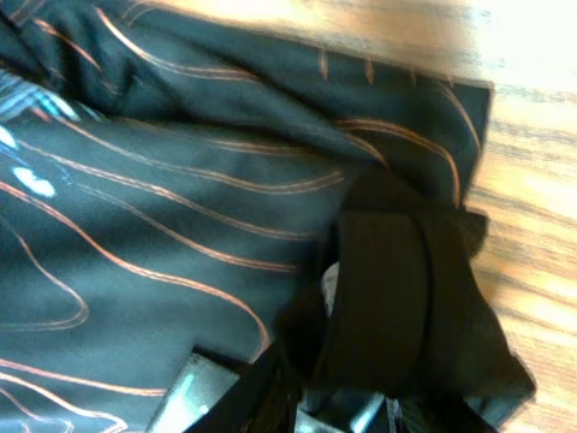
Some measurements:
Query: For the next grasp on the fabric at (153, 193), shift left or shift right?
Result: left
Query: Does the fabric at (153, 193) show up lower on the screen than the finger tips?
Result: no
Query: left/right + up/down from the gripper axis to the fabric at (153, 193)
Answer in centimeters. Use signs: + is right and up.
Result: [-5.6, 2.9]
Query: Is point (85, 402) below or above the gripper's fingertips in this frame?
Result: below
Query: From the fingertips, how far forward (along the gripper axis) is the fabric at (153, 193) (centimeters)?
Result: 3.6
